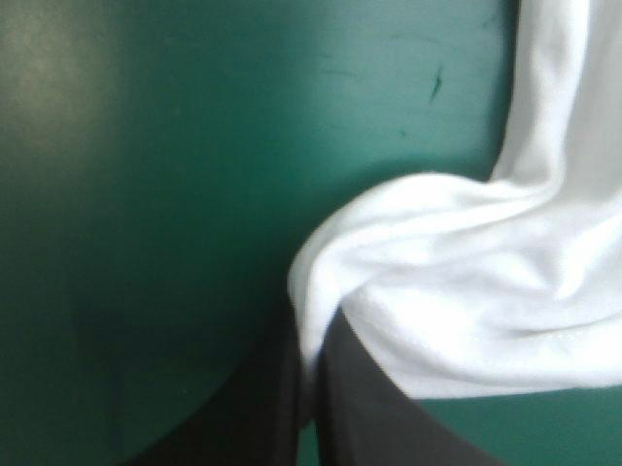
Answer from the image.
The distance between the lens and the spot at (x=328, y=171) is 3.9 inches.
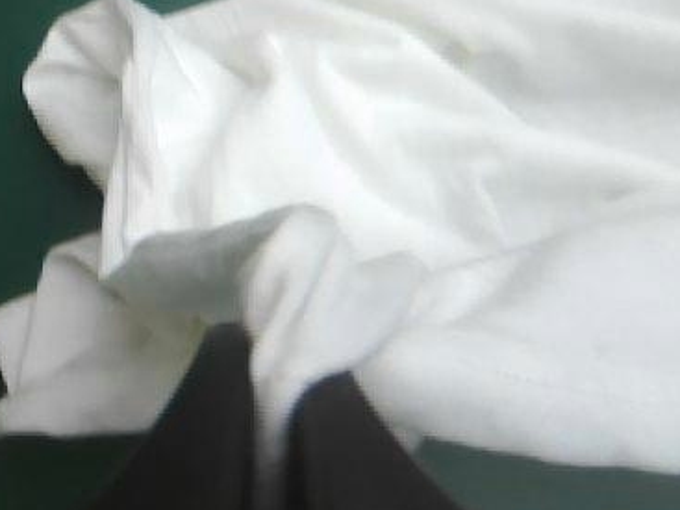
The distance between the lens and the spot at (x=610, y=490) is 11.6 inches.
